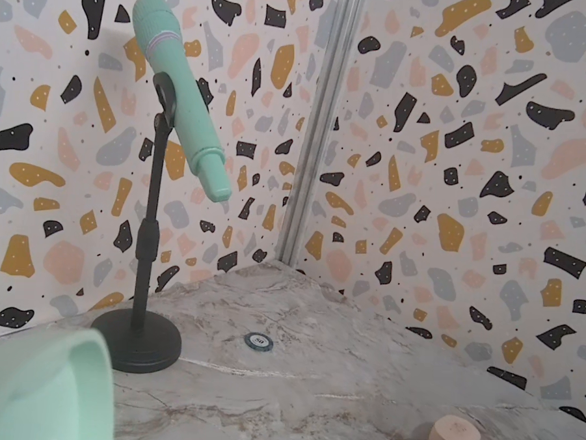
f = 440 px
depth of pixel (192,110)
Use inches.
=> approximately 15.1 inches
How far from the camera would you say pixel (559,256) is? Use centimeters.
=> approximately 72.4 centimeters
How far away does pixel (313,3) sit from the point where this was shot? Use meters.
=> approximately 0.776 meters
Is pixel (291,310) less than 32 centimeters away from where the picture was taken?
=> nope
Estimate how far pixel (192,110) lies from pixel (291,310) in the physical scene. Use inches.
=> approximately 16.0 inches
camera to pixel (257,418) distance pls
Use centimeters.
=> approximately 44.8 centimeters
